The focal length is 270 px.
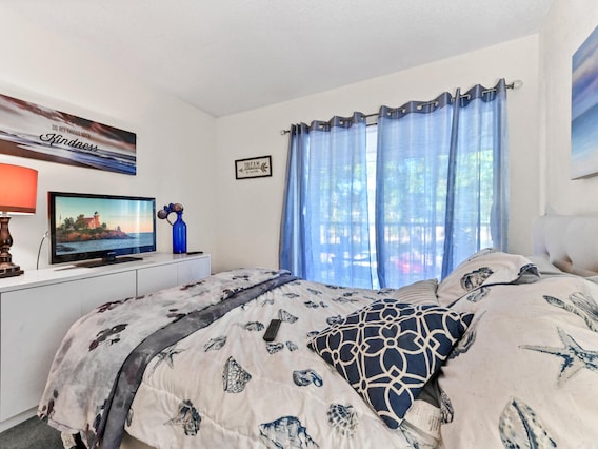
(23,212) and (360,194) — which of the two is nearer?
(23,212)

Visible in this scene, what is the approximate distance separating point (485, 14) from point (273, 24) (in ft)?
4.69

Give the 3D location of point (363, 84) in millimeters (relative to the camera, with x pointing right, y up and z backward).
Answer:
(628, 1368, -2637)

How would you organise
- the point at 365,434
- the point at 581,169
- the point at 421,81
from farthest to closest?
the point at 421,81 > the point at 581,169 > the point at 365,434

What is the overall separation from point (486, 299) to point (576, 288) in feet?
0.68

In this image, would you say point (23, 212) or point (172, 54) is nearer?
point (23, 212)

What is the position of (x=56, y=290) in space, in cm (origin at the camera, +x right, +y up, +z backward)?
(-141, -38, -149)

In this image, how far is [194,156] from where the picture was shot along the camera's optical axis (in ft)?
10.4

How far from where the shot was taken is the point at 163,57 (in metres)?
2.19

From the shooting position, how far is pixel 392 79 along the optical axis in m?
2.51

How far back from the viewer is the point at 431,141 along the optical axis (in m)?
2.33

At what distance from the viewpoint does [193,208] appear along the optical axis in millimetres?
3155

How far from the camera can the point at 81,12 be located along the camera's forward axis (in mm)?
1707

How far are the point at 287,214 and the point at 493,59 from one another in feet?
7.15

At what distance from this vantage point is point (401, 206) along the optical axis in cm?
243

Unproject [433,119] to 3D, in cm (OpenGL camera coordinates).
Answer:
(114, 90, -233)

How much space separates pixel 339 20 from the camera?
1.84 meters

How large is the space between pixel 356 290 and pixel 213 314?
38.3 inches

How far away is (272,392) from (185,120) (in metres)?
3.12

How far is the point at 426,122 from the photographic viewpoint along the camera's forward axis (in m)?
2.34

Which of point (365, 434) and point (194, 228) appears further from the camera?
point (194, 228)

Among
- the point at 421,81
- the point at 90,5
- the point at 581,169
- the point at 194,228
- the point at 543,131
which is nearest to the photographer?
the point at 581,169

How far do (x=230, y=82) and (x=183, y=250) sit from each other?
5.78 feet
